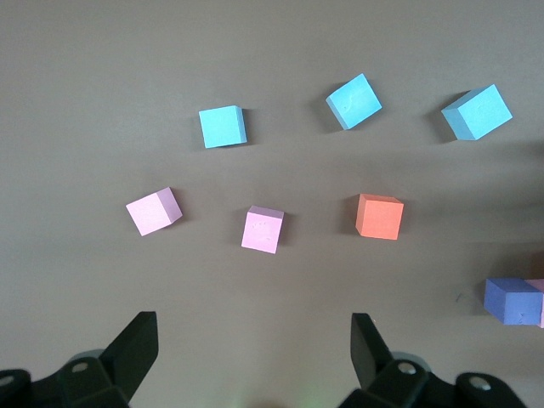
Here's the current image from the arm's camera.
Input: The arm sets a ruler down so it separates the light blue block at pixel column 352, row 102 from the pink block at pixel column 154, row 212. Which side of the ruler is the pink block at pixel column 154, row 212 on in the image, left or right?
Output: left
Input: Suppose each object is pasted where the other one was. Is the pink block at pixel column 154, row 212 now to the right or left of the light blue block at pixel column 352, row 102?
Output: right
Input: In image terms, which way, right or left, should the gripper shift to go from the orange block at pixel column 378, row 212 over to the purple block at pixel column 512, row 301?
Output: right
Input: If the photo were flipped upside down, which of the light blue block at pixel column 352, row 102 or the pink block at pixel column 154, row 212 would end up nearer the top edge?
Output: the pink block
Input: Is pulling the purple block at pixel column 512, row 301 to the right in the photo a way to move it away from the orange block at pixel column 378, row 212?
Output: yes
